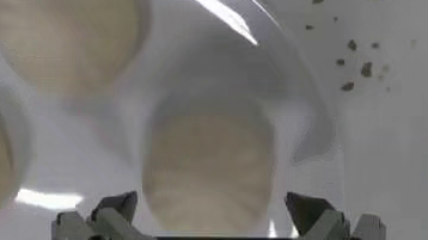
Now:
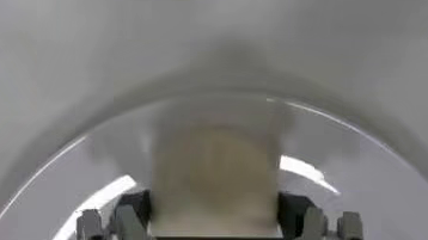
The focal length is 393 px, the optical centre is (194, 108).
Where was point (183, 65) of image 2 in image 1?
out of view
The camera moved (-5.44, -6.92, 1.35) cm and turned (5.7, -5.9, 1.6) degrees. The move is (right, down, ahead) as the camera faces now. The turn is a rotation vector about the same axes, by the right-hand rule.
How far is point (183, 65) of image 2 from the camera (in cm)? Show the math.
Same point in image 1: out of view, so can't triangulate
Estimated depth ≈ 25.6 cm
